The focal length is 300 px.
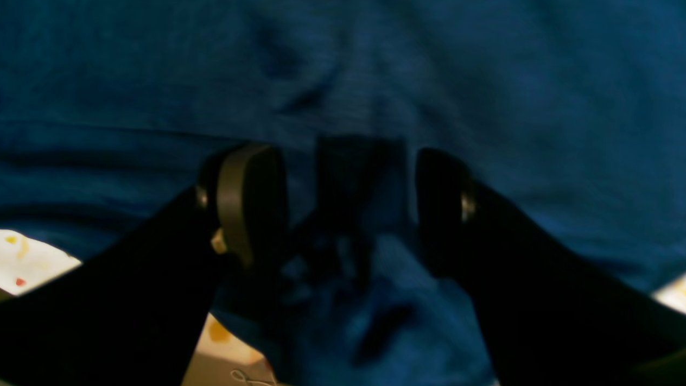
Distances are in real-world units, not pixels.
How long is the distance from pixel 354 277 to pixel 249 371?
0.092m

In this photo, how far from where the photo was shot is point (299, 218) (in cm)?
12.0

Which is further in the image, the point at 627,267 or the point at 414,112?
the point at 627,267

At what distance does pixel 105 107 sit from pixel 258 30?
0.074 meters

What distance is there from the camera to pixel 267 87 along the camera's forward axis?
0.377 ft

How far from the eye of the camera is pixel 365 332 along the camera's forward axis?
131 millimetres

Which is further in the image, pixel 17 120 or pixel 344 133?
pixel 17 120

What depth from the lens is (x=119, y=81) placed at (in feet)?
0.414

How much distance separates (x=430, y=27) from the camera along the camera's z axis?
106 mm

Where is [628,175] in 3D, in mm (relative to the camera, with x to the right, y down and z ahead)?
(113, -7, 117)

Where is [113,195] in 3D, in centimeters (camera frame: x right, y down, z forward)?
(-10.0, 0.1, 12.8)

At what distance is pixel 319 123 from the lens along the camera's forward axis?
10.7cm

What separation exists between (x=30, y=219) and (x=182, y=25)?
0.391ft

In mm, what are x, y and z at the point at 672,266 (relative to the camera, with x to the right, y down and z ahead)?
(143, 32, 127)

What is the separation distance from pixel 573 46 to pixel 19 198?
239mm

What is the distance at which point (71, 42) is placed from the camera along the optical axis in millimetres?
122

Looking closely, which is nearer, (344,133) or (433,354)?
(344,133)

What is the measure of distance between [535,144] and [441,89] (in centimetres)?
4.3

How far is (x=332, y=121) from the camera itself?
10.6 centimetres

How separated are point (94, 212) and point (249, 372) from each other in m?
0.112

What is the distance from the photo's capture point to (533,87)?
109 millimetres
